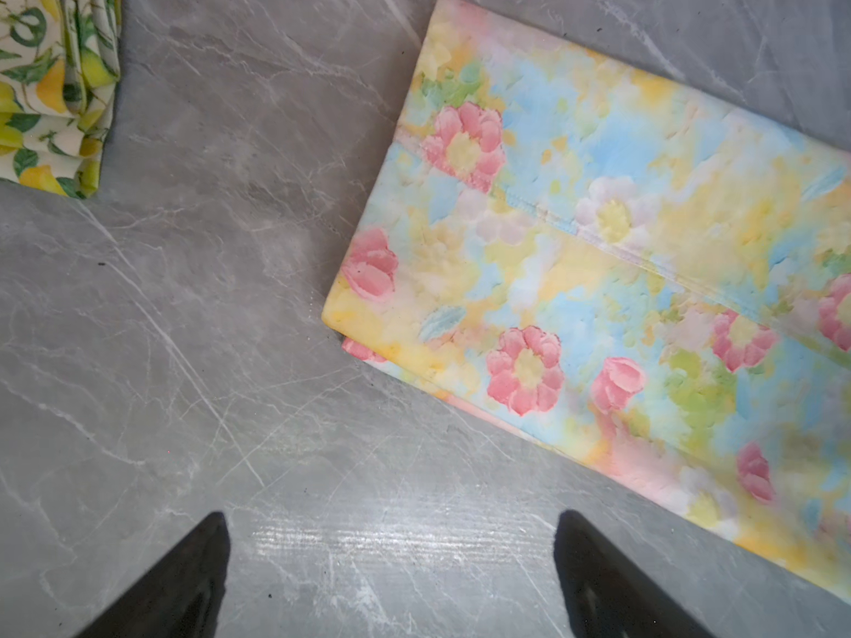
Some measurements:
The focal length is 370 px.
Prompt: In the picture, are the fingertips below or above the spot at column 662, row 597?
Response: above

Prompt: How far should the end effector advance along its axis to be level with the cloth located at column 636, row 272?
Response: approx. 13.9 centimeters

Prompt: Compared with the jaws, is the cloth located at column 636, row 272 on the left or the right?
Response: right

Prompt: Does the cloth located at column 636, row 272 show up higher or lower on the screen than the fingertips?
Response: higher

